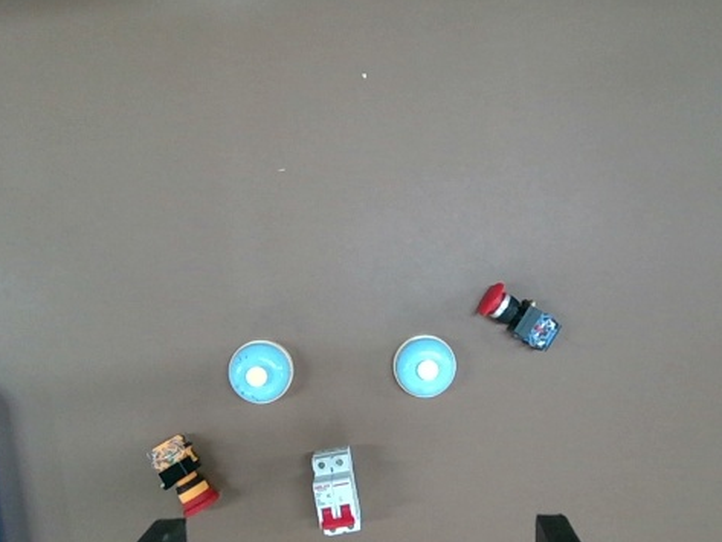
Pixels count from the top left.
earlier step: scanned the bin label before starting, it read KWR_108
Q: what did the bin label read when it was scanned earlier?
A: the bin label read KWR_108.
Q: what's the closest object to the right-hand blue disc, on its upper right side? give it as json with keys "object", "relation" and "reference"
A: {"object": "push button with a red cap and dark body", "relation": "next to", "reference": "right-hand blue disc"}
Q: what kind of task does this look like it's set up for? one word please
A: picking
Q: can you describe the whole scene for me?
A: a few small items are spread out on a plain grey-brown surface, seen from above. there are two round light blue discs with white centres, two push buttons with red caps, and a white breaker with a red switch. dark gripper tips poke in at the bottom edge.
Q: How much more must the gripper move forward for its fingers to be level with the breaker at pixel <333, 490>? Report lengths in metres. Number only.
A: 0.370
